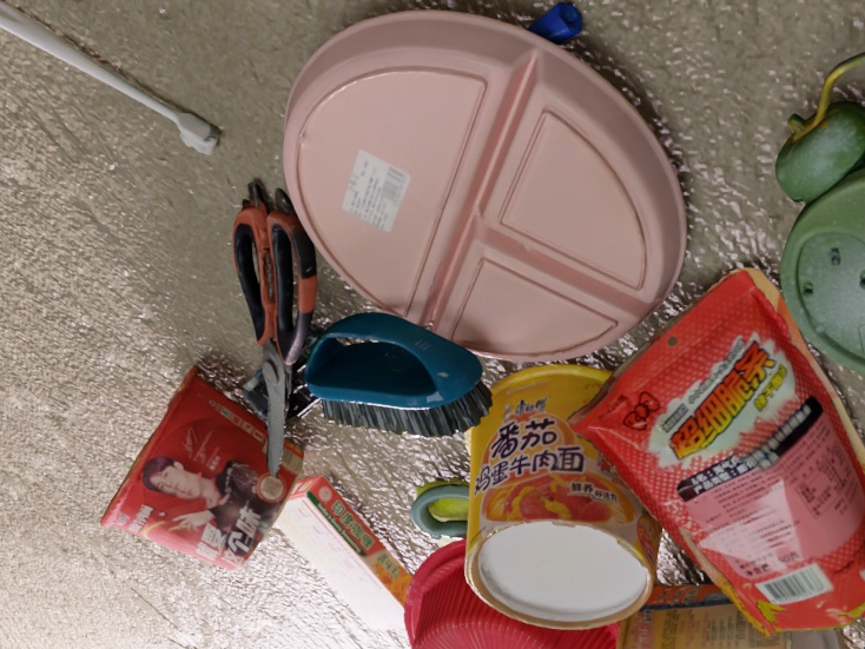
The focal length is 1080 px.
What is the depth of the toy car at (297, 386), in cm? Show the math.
Edge pixels: (239, 394), (328, 329)
Actual size across the view ≈ 7.8 cm
Size in the image = √((328 − 239)² + (394 − 329)²) = 110 px
Depth = focal length × actual size ÷ size in the image = 1080 × 7.8 ÷ 110 = 76.6 cm
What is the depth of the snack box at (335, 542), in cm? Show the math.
Edge pixels: (287, 499), (404, 629)
Actual size across the view ≈ 14.7 cm
Size in the image = √((404 − 287)² + (629 − 499)²) = 175 px
Depth = focal length × actual size ÷ size in the image = 1080 × 14.7 ÷ 175 = 90.7 cm
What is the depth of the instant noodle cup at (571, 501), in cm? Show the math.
Edge pixels: (564, 365), (564, 630)
Actual size across the view ≈ 16.0 cm
Size in the image = 630 − 365 = 265 px
Depth = focal length × actual size ÷ size in the image = 1080 × 16.0 ÷ 265 = 65.2 cm
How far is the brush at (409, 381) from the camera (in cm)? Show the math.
Edge pixels: (306, 365), (491, 393)
Actual size across the view ≈ 11.5 cm
Size in the image = √((491 − 306)² + (393 − 365)²) = 187 px
Depth = focal length × actual size ÷ size in the image = 1080 × 11.5 ÷ 187 = 66.4 cm
